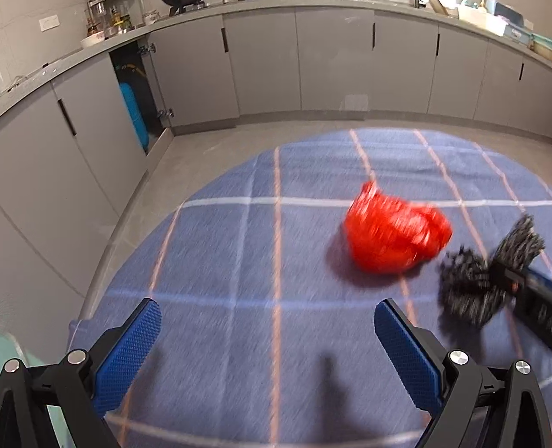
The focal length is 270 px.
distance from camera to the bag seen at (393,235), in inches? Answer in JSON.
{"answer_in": 6.2}
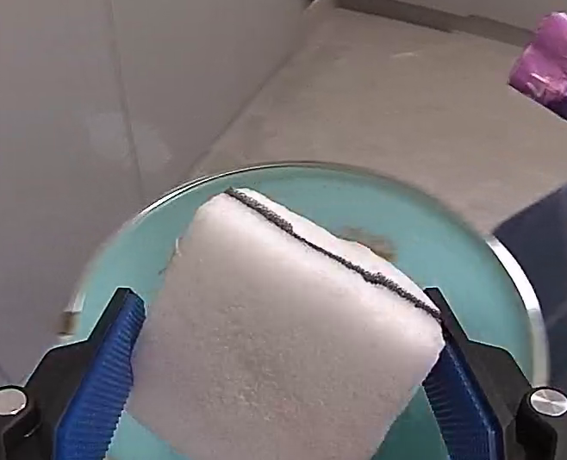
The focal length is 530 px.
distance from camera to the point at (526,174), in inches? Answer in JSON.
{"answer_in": 49.0}
